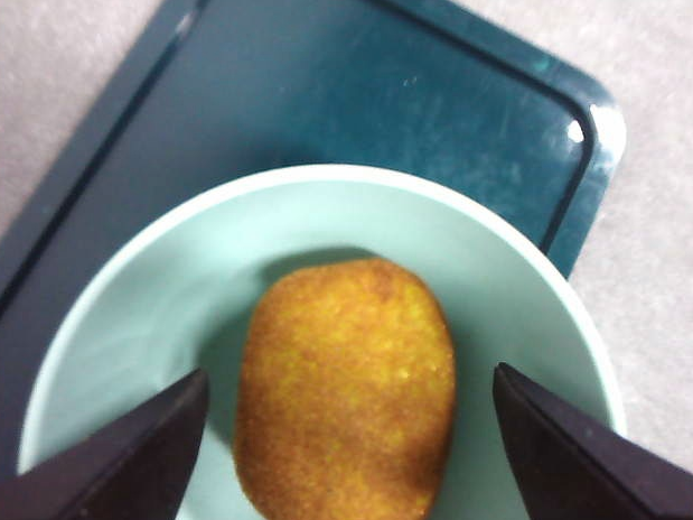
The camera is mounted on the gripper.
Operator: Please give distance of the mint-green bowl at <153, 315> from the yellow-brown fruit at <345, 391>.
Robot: Somewhere around 0.050 metres.
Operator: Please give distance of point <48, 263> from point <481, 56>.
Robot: Somewhere around 0.160 metres.
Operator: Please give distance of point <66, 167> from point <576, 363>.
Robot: Somewhere around 0.158 metres.
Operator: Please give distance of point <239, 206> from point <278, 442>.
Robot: Somewhere around 0.055 metres.
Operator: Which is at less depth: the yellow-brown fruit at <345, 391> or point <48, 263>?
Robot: Looks like the yellow-brown fruit at <345, 391>.
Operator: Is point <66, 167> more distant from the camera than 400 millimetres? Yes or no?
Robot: No.
